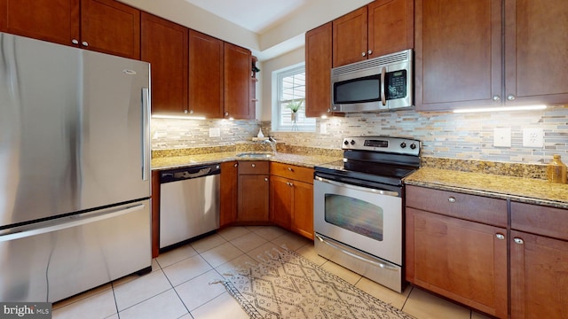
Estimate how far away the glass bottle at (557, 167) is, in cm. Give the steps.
Endpoints: (557, 154), (557, 183)
Actual span ≈ 18.5 cm
Span in the image = 183 - 154 = 29 px
Focal length ≈ 230 px
Depth = focal length * actual span / span in the image = 230 * 18.5 / 29 = 146.7 cm
